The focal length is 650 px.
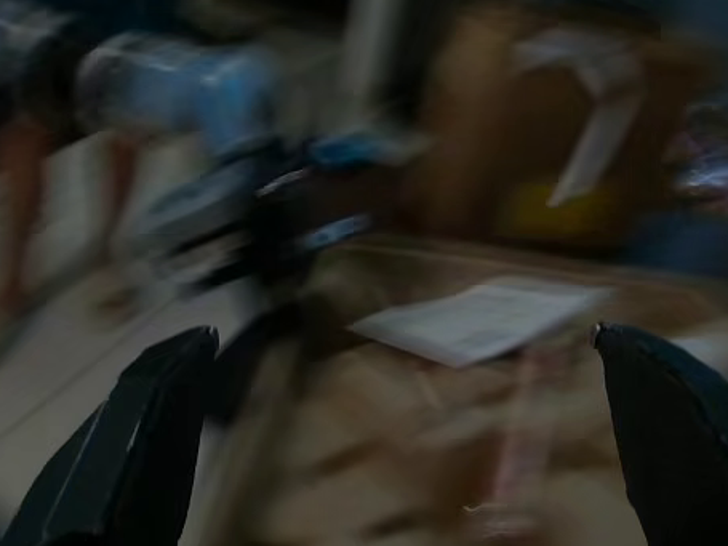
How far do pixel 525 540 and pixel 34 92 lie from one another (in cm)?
36.0

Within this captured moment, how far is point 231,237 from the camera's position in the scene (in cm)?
33.7

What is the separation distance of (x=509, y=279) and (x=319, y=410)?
19.2cm

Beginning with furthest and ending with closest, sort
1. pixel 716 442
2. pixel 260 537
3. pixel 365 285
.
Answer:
pixel 365 285, pixel 260 537, pixel 716 442

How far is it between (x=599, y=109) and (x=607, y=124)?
0.015 m

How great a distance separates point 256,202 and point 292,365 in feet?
0.299

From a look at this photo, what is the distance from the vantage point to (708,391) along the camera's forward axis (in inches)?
3.24

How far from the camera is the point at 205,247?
0.341 meters

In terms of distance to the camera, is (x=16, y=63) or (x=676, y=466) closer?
(x=676, y=466)

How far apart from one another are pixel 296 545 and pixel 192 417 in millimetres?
200

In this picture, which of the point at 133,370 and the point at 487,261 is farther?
the point at 487,261

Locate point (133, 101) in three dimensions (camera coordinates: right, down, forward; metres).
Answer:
(-0.132, -0.098, 0.364)

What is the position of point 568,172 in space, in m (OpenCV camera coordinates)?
(0.170, -0.084, 0.537)

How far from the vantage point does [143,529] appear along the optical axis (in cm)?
7.2

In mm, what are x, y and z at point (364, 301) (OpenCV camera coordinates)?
(0, 18, 413)

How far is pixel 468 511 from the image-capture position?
0.288m

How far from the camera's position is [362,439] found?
12.61 inches

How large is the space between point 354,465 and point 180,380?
0.233 m

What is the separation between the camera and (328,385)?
35.2cm

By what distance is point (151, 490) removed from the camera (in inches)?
2.95

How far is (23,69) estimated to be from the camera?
0.367 metres

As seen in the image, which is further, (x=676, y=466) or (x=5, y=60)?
(x=5, y=60)

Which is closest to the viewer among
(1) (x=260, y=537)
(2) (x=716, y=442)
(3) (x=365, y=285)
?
(2) (x=716, y=442)
